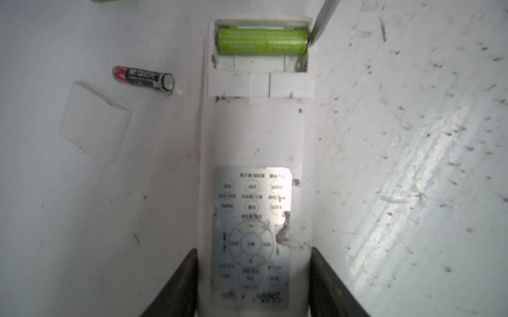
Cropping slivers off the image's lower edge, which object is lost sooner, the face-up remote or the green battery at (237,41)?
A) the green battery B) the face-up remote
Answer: B) the face-up remote
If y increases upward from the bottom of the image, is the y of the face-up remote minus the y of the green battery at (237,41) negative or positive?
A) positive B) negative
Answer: B) negative
